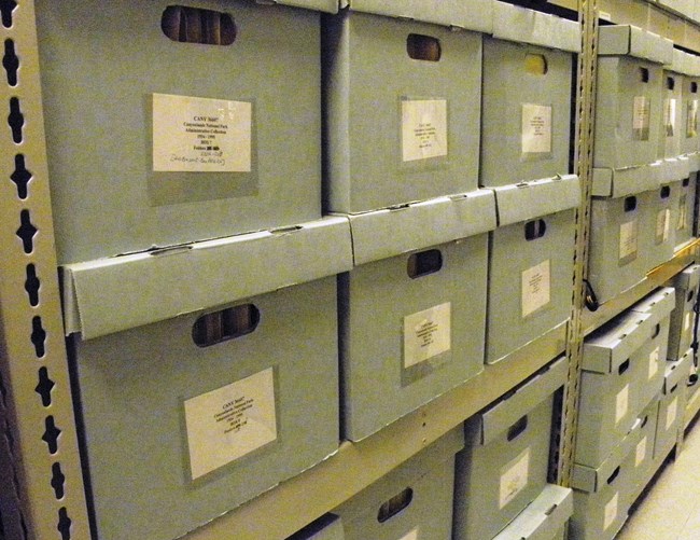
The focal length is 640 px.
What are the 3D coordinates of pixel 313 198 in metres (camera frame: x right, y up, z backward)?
(-0.04, 0.07, -0.65)

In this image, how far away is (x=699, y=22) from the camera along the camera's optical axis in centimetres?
175

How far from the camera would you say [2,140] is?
1.33 ft

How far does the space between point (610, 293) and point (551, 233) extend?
0.29 meters

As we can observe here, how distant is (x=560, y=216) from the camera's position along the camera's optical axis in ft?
3.59

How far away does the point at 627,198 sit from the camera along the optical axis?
1.36m

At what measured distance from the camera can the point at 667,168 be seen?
4.65 ft

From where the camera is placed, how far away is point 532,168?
1.00 meters

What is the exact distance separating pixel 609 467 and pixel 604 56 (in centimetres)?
85

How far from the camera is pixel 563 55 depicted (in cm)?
105

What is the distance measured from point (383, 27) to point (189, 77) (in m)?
0.25

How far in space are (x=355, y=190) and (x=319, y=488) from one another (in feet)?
1.06

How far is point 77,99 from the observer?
0.45m

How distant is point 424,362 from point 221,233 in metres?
0.36

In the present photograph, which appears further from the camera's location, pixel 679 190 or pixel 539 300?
pixel 679 190

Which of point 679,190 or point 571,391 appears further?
point 679,190

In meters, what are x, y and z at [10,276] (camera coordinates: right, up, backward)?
(-0.22, 0.00, -0.42)

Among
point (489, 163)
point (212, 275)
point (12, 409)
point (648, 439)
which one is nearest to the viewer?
point (12, 409)

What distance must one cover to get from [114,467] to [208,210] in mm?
219

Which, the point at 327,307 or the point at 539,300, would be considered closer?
the point at 327,307

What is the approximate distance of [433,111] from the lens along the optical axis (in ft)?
2.49

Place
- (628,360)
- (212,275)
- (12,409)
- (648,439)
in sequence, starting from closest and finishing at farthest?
(12,409) → (212,275) → (628,360) → (648,439)

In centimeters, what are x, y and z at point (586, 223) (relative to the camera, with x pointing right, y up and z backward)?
(45, 9, -122)
